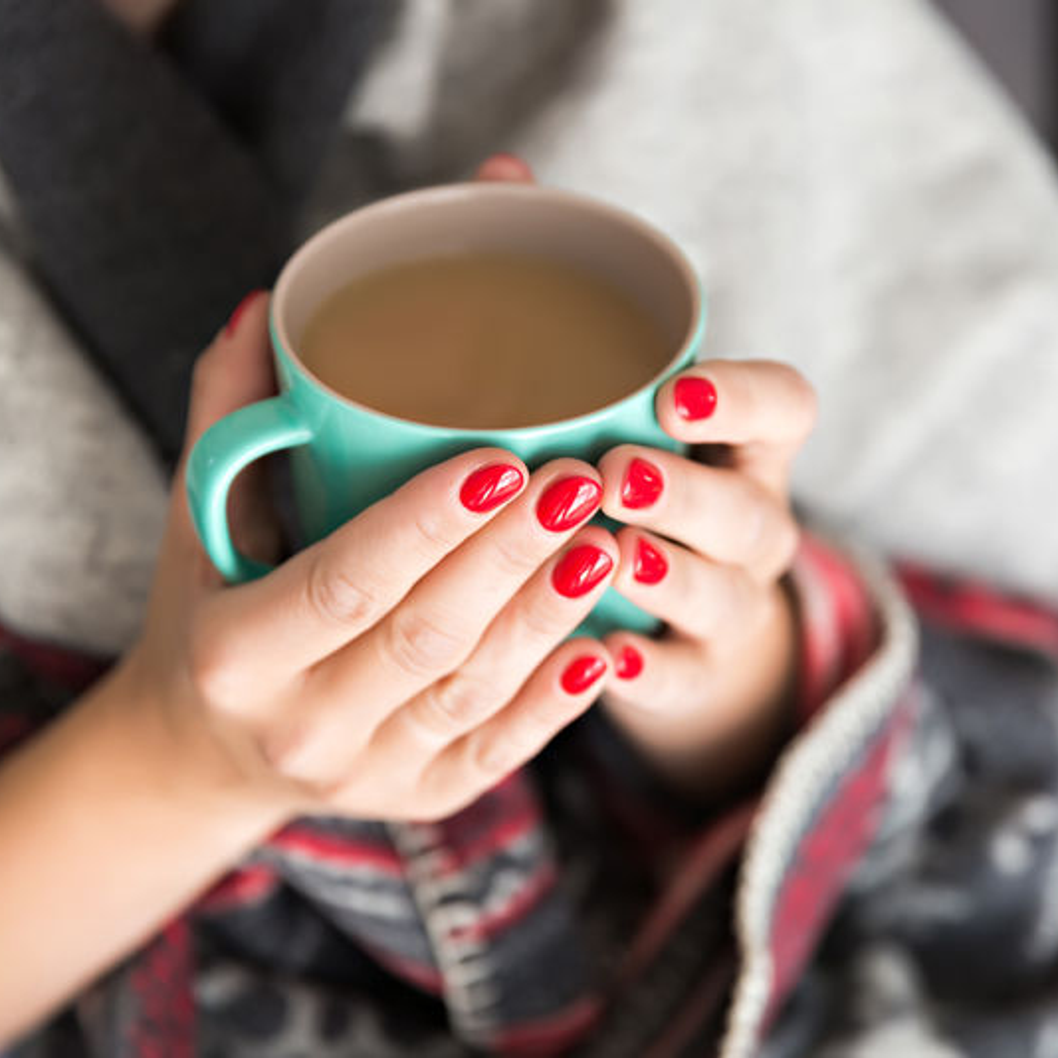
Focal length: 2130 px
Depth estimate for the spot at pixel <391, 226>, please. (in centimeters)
Depth: 46.9cm.
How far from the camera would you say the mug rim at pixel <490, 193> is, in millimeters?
The mug rim at pixel <490, 193> sits about 472mm away.
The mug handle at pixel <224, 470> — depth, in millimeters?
That's 430mm.
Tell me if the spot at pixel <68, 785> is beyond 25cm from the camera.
Yes
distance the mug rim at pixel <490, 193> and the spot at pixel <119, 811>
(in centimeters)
Just about 17.7cm.
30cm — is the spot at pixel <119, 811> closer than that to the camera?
No
